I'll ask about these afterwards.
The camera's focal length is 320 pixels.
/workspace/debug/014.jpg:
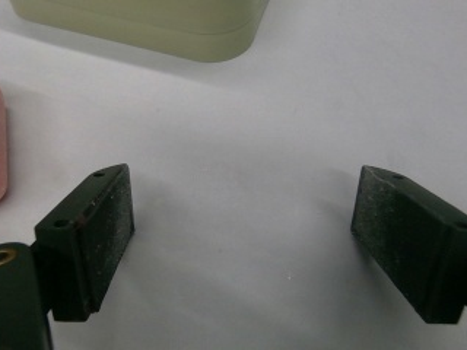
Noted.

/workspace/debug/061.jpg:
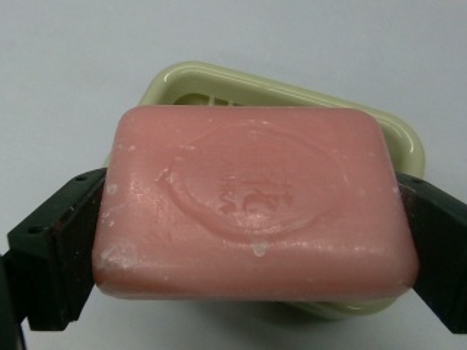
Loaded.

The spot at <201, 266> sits 0.066 m from the camera.
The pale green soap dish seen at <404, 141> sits 0.134 m from the camera.
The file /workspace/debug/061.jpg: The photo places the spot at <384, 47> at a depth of 0.196 m.
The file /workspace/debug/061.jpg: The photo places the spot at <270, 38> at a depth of 0.199 m.
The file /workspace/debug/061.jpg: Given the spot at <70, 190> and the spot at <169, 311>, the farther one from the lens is the spot at <169, 311>.
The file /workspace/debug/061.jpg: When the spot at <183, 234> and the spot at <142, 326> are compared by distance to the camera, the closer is the spot at <183, 234>.
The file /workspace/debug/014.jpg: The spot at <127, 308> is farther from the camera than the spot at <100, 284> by 0.022 m.
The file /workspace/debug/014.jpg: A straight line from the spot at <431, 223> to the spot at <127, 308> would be 0.080 m long.
